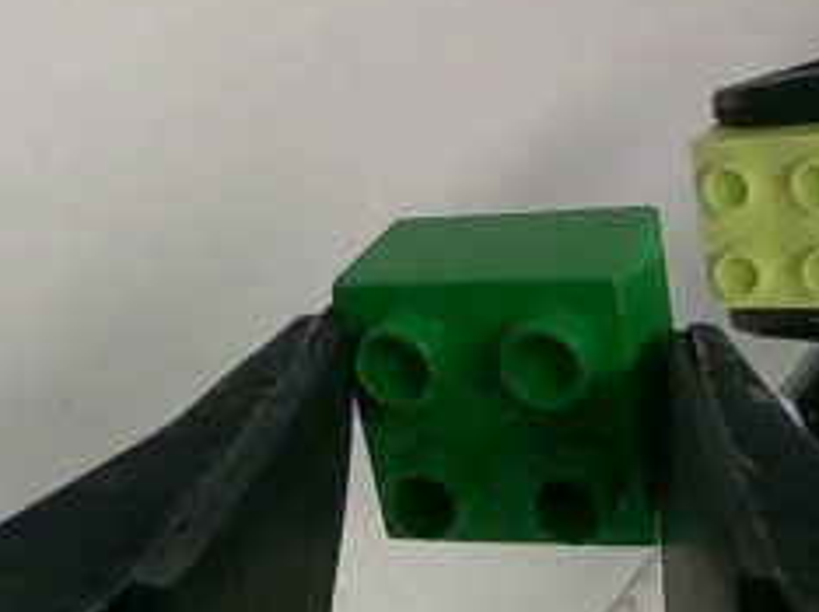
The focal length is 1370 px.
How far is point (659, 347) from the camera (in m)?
0.145
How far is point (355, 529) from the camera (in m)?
0.414
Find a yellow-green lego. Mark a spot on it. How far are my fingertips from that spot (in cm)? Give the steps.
Where the fingertips would meet: pixel (491, 352), depth ≈ 14.9 cm
Yellow-green lego: pixel (792, 201), depth ≈ 23.5 cm
Forward = object depth - fingertip depth = 23.5 - 14.9 = 8.6 cm
Right of the fingertips ≈ 4.8 cm
Down from the fingertips ≈ -1.6 cm
Straight-line distance = √(forward² + right² + down²) = √(8.6² + 4.8² + (-1.6)²) = 10.0 cm
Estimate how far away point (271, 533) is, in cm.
10.5
